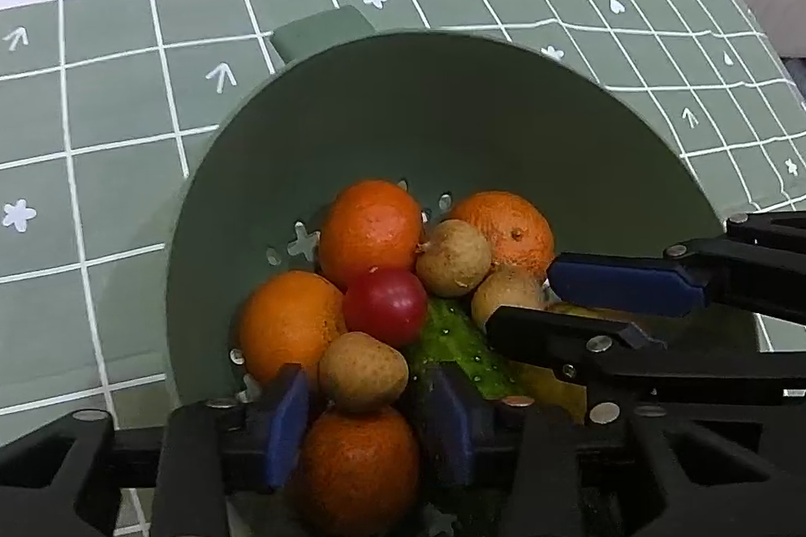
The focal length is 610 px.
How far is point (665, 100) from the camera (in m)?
0.35
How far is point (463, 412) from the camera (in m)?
0.11
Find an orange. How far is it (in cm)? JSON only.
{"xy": [359, 470], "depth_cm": 16.8}
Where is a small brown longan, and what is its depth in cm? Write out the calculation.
Pixel: (364, 371)
Edge pixels: (324, 356), (399, 397)
Size in the image = sqrt((399 - 324)**2 + (397 - 356)**2) = 85 px
Actual size ~ 2.6 cm
Depth = focal length * actual size / size in the image = 610 * 2.6 / 85 = 18.7 cm
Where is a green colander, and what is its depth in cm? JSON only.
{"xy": [448, 113], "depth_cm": 22.7}
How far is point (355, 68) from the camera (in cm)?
19.4
